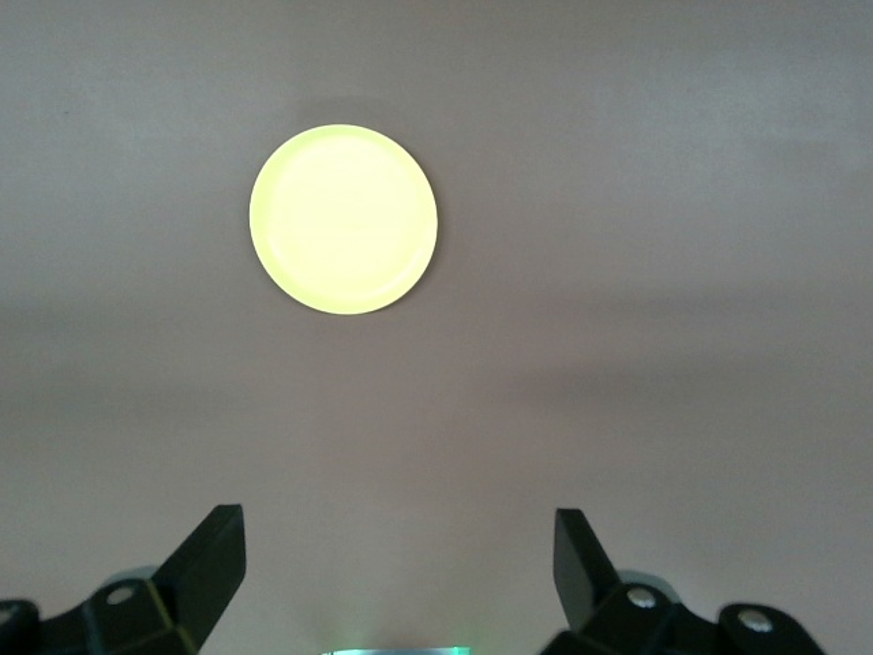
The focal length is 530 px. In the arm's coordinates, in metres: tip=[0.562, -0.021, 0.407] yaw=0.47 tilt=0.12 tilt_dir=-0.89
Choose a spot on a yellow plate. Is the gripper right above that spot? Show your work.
Yellow plate: at (344, 208)
Going straight down, the gripper lands at: (416, 298)
Error right in the image ≈ -0.071 m
Error up in the image ≈ 0.095 m
Image right, in the arm's axes = (cos(yaw), sin(yaw)) = (cos(0.47), sin(0.47)) = (0.892, 0.453)
Image up, in the arm's axes = (-sin(yaw), cos(yaw)) = (-0.453, 0.892)
Move = error right · image right + error up · image up = -0.071 · (0.892, 0.453) + 0.095 · (-0.453, 0.892) = (-0.106, 0.053) m
Target = tip + move = (0.562, -0.021) + (-0.106, 0.053) = (0.456, 0.032) m
Length of the move = √((-0.106)² + 0.053²) = 0.119 m
Lined up (within 0.02 m)? 0.119 ≥ 0.02, so no
